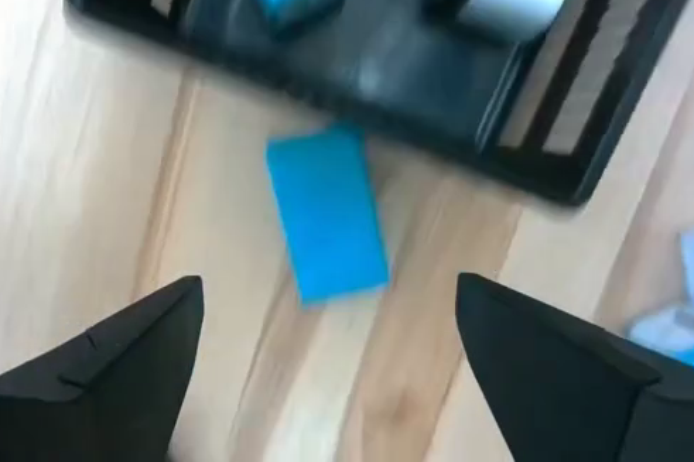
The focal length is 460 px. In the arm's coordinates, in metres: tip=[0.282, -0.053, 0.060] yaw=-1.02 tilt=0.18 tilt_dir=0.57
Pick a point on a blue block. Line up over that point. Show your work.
Blue block: pixel (325, 231)
Where the gripper would land: (318, 236)
Offset right in the picture ≈ 0.003 m
Offset up in the picture ≈ 0.003 m
Picture right, in the arm's axes = (cos(yaw), sin(yaw)) = (cos(-1.02), sin(-1.02)) = (0.523, -0.852)
Picture up, in the arm's axes = (-sin(yaw), cos(yaw)) = (0.852, 0.523)
Move = offset right × picture right + offset up × picture up = 0.003 × (0.523, -0.852) + 0.003 × (0.852, 0.523) = (0.004, -0.001) m
New position = tip + move = (0.282, -0.053) + (0.004, -0.001) = (0.286, -0.054) m
Distance to move = √(0.004² + (-0.001)²) = 0.004 m
Lined up before the move (within 0.02 m)? 0.004 < 0.02, so yes
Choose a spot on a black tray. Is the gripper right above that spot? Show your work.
Black tray: pixel (540, 166)
Where the gripper would land: (318, 236)
Offset right in the picture ≈ 0.067 m
Offset up in the picture ≈ 0.028 m
Picture right, in the arm's axes = (cos(yaw), sin(yaw)) = (cos(-1.02), sin(-1.02)) = (0.523, -0.852)
Picture up, in the arm's axes = (-sin(yaw), cos(yaw)) = (0.852, 0.523)
Move = offset right × picture right + offset up × picture up = 0.067 × (0.523, -0.852) + 0.028 × (0.852, 0.523) = (0.059, -0.042) m
New position = tip + move = (0.282, -0.053) + (0.059, -0.042) = (0.341, -0.095) m
Distance to move = √(0.059² + (-0.042)²) = 0.072 m
Lined up (within 0.02 m)? 0.072 ≥ 0.02, so no
